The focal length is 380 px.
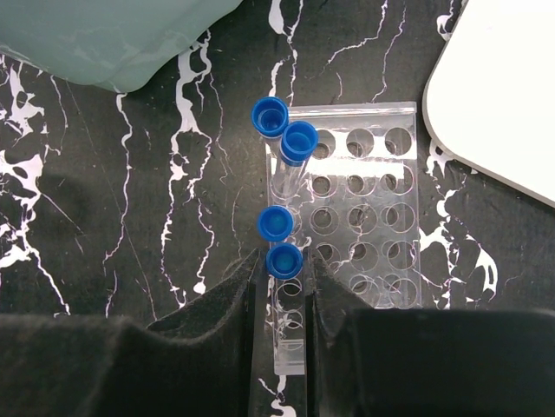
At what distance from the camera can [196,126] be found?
8.83 inches

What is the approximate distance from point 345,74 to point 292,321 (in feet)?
0.48

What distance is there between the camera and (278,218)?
0.439 feet

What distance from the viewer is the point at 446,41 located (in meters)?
0.21

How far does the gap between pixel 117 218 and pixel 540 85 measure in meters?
0.26

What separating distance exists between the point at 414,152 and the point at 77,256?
207mm

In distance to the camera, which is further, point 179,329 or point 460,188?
point 460,188

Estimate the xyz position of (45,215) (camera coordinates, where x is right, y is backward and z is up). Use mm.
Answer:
(-137, -231, -4)

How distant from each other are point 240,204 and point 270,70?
0.263 feet

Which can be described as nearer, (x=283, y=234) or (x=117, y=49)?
(x=283, y=234)

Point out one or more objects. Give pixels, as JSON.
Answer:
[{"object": "clear tube rack", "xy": [362, 209]}]

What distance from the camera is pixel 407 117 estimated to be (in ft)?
0.70

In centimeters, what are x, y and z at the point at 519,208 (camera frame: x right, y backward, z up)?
(14.2, -21.0, 0.0)

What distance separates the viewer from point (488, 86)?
206 millimetres

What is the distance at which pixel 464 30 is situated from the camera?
200mm

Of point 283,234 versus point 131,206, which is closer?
point 283,234

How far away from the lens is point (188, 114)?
225 mm

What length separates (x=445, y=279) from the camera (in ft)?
0.70
